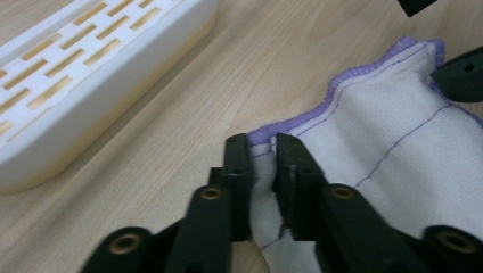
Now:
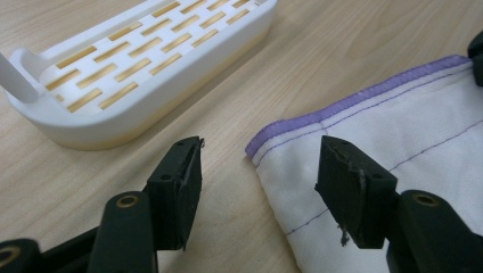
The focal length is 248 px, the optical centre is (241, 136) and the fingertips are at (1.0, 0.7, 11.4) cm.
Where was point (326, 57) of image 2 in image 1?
[285, 41]
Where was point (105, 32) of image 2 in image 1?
[16, 51]
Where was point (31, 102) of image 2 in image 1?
out of view
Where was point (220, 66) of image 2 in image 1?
[157, 71]
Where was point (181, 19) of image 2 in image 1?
[108, 23]
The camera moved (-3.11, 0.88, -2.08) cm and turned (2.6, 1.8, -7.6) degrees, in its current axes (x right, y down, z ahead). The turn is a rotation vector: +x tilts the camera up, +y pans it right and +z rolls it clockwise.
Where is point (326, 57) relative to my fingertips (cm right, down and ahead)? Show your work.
In image 1: (285, 41)
Lens distortion: small
Corrected for the turn = (285, 41) rotated by (-2.6, -1.8, 7.6) degrees = (288, 60)
Shift in x = 288 - 326 = -38 px
Pixels from centre = 288 - 241 = 47 px
Depth = (focal length × move right - pixels from centre × move ahead) / shift = (248 × (-3.11) - 47 × (-2.08)) / (-38) = (-771.28 - (-97.76)) / (-38) = -673.52 / (-38) = 17.7 cm
Right of the camera = (x - centre x) × depth / focal length = (326 - 241) × 17.7 / 248 = 6.1 cm
Down from the camera = (y - centre y) × depth / focal length = (57 - 136) × 17.7 / 248 = -5.6 cm
Offset = (right, down, depth) - fingertips = (6.1, -5.6, 17.7) - (1.0, 0.7, 11.4) = (5.1, -6.3, 6.3) cm
Between the fingers? no
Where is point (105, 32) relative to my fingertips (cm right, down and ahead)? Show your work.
In image 1: (16, 51)
Lens distortion: small
Corrected for the turn = (16, 51) rotated by (-2.6, -1.8, 7.6) degrees = (18, 31)
Shift in x = 18 - 105 = -87 px
Pixels from centre = 18 - 241 = -223 px
Depth = (focal length × move right - pixels from centre × move ahead) / shift = (248 × (-3.11) - (-223) × (-2.08)) / (-87) = (-771.28 - 463.84) / (-87) = -1235.12 / (-87) = 14.2 cm
Right of the camera = (x - centre x) × depth / focal length = (105 - 241) × 14.2 / 248 = -7.8 cm
Down from the camera = (y - centre y) × depth / focal length = (32 - 136) × 14.2 / 248 = -6.0 cm
Offset = (right, down, depth) - fingertips = (-7.8, -6.0, 14.2) - (1.0, 0.7, 11.4) = (-8.8, -6.7, 2.8) cm
Between the fingers? no
